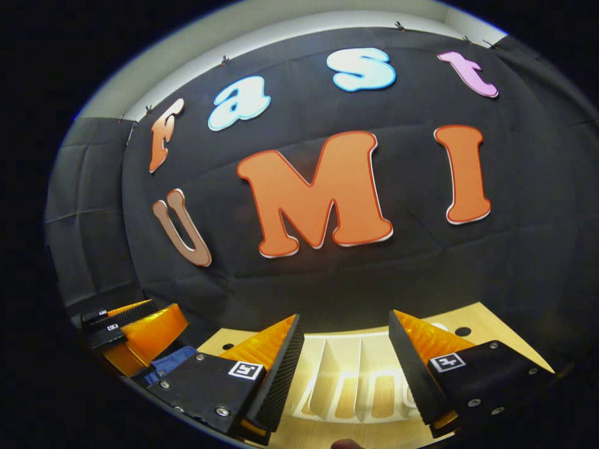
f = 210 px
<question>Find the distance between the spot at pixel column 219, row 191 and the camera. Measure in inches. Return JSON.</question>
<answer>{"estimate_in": 21.1}</answer>
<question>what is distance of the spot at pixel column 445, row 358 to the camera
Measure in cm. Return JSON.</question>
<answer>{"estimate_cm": 5.1}</answer>
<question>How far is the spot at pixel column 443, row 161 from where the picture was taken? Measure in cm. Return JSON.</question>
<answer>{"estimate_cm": 36.8}</answer>
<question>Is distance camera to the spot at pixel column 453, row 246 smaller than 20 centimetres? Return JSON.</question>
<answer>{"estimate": false}</answer>
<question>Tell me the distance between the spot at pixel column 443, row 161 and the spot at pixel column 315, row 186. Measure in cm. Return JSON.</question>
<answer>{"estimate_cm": 32.4}</answer>
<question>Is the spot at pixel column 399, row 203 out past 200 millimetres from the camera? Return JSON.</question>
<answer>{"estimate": true}</answer>
